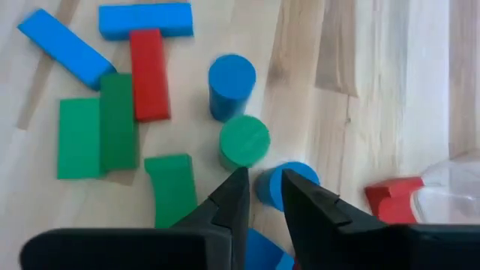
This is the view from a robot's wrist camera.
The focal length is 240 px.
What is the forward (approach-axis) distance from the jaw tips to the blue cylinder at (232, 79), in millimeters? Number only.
55
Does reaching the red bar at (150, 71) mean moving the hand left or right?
left
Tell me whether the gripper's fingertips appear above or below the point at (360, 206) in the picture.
above
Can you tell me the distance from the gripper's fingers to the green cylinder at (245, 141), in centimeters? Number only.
3.8
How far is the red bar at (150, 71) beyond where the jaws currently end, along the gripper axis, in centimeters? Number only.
10.0
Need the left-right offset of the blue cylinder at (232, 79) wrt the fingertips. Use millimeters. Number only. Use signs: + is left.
19
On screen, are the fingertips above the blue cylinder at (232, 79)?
no
